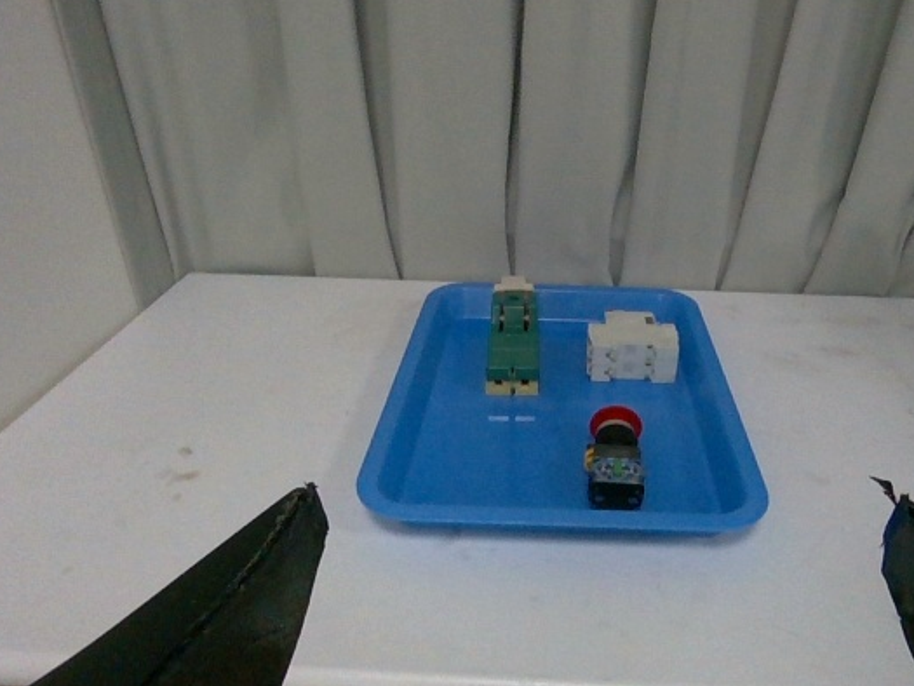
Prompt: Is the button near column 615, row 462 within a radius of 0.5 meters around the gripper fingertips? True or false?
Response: True.

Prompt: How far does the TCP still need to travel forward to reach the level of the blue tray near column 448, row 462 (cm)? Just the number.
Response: 31.9

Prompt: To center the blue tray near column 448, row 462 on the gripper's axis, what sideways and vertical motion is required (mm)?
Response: 69 to the left / 255 down

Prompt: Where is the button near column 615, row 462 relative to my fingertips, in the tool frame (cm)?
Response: 4.7 to the right / 22.6 down / 28.3 forward

